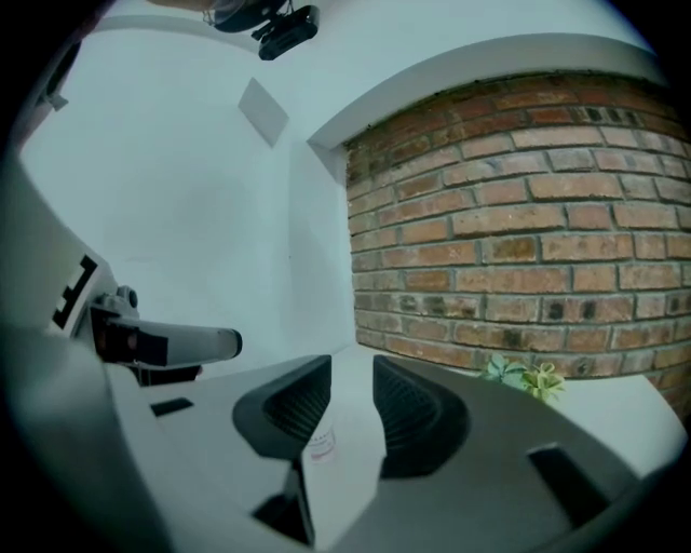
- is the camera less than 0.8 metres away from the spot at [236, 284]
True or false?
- True
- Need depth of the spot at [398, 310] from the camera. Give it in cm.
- 41.0 centimetres
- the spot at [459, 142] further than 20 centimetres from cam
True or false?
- True
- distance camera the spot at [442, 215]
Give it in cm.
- 32.2 centimetres
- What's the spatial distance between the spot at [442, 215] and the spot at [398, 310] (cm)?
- 25.3 centimetres
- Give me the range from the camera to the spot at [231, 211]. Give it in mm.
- 403 millimetres
